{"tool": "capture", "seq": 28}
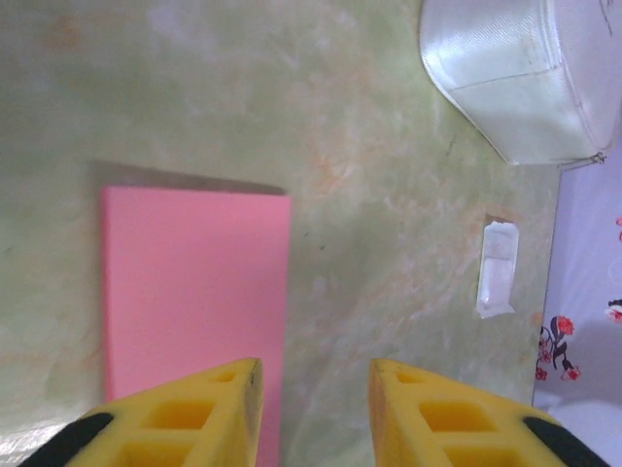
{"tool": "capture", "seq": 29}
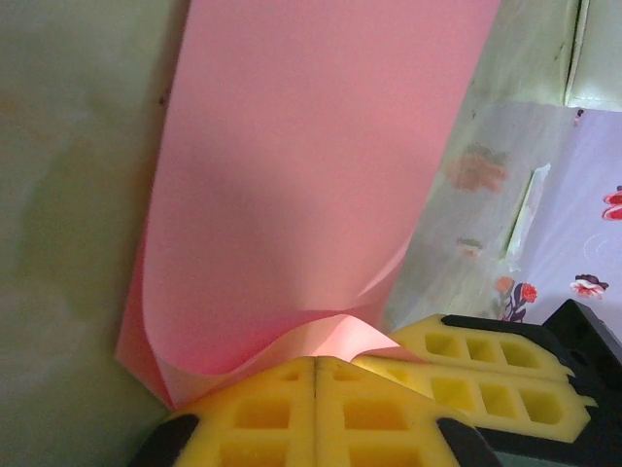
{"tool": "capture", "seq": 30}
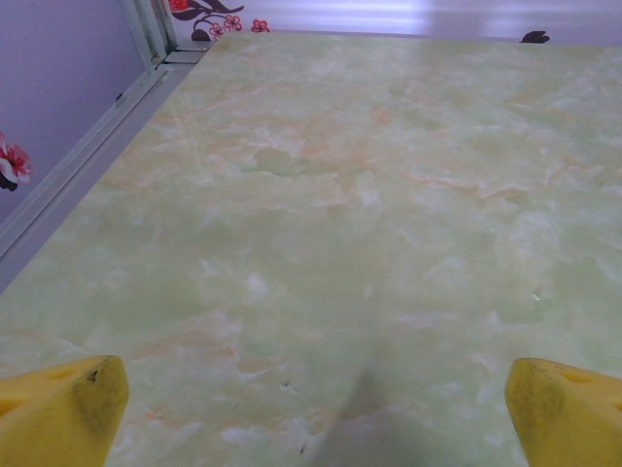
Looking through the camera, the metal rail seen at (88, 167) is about 289 mm away.
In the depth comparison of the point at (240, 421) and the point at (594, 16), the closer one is the point at (240, 421).
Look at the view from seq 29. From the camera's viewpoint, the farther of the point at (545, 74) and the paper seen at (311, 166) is the point at (545, 74).
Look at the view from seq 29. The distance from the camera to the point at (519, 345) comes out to 122 mm.
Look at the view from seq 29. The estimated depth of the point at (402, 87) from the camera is 96 mm.
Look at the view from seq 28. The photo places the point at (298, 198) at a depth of 227 mm.
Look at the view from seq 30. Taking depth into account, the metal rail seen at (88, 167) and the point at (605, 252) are 343 mm apart.
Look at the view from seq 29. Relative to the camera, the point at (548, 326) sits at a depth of 152 mm.
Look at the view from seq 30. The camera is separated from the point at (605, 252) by 201 mm.
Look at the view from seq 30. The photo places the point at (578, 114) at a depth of 285 mm.
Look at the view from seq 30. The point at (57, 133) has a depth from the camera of 321 mm.
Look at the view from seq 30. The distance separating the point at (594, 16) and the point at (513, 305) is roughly 337 mm.
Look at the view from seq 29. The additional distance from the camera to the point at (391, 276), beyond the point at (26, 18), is 95 mm.
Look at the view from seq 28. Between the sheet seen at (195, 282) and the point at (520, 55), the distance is 259 mm.
